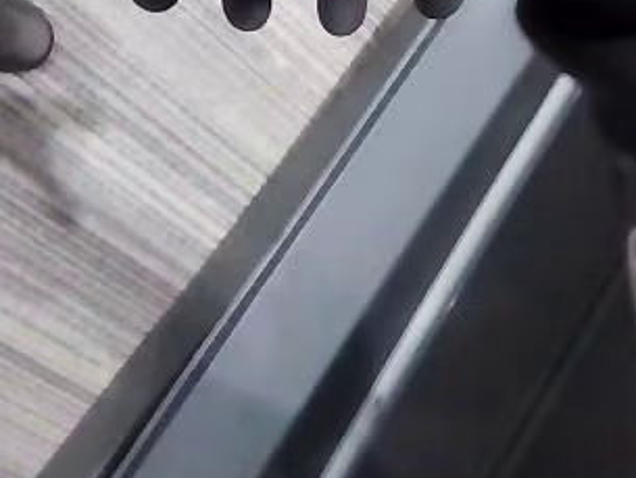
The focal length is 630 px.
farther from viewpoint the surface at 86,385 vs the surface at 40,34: the surface at 86,385
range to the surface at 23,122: 55.2 cm
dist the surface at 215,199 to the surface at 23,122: 18.6 cm
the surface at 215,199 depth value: 62.8 cm
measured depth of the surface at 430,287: 57.8 cm
